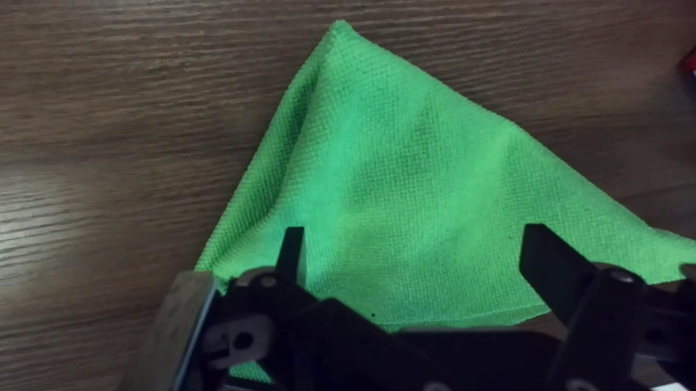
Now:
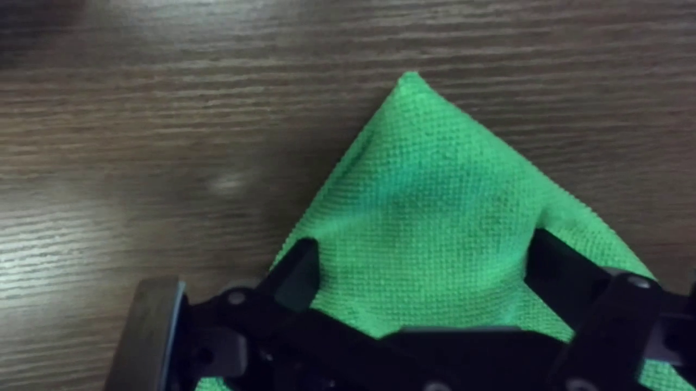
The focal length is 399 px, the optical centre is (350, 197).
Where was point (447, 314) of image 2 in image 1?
[371, 176]
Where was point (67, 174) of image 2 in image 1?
[30, 66]
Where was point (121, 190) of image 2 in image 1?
[81, 80]
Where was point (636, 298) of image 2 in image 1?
on the gripper
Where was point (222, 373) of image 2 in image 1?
on the gripper
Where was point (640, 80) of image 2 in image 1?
out of view
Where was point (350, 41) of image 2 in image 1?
out of view
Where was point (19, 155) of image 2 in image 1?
out of view
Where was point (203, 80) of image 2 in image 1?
out of view
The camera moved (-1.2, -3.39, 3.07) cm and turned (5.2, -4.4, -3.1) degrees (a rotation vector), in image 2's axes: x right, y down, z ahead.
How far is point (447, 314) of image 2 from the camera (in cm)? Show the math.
Match in image 1: (371, 176)
Lens distortion: small
Without the rotation = (371, 176) rotated by (-5.2, 4.4, 3.1) degrees = (402, 214)
Shift in y = 214 − 314 = -100 px
Pixels from centre = 214 − 197 = 17 px
Depth = (focal length × move down − pixels from centre × move ahead) / shift = (399 × (-3.39) − 17 × 3.07) / (-100) = (-1352.61 − 52.19) / (-100) = -1404.8 / (-100) = 14.0 cm
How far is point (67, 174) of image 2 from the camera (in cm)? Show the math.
Match in image 1: (30, 66)
Lens distortion: small
Without the rotation = (30, 66) rotated by (-5.2, 4.4, 3.1) degrees = (91, 96)
Shift in y = 96 − 174 = -78 px
Pixels from centre = 96 − 197 = -101 px
Depth = (focal length × move down − pixels from centre × move ahead) / shift = (399 × (-3.39) − (-101) × 3.07) / (-78) = (-1352.61 − (-310.07)) / (-78) = -1042.54 / (-78) = 13.4 cm
